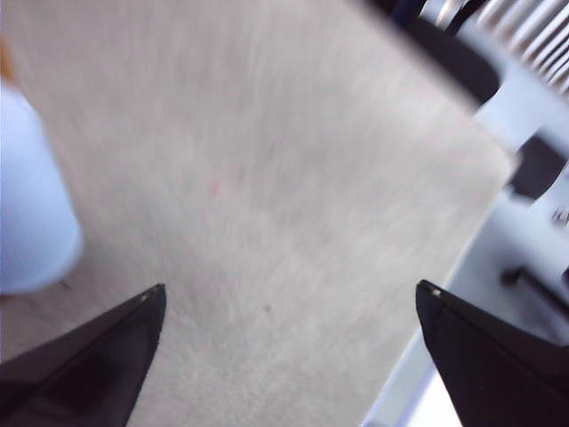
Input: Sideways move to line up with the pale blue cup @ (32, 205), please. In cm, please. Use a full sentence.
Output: Laterally, the pale blue cup @ (32, 205) lies away from the gripper tips by 15.0 centimetres to the left.
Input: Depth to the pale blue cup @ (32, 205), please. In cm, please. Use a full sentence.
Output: The pale blue cup @ (32, 205) appears at a camera distance of 23.6 centimetres.
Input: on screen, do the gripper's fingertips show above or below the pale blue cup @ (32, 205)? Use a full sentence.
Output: In the frame, the gripper's fingertips are below the pale blue cup @ (32, 205).
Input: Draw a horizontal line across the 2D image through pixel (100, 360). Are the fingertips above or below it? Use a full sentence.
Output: The fingertips appear above pixel (100, 360) in the 2D image.
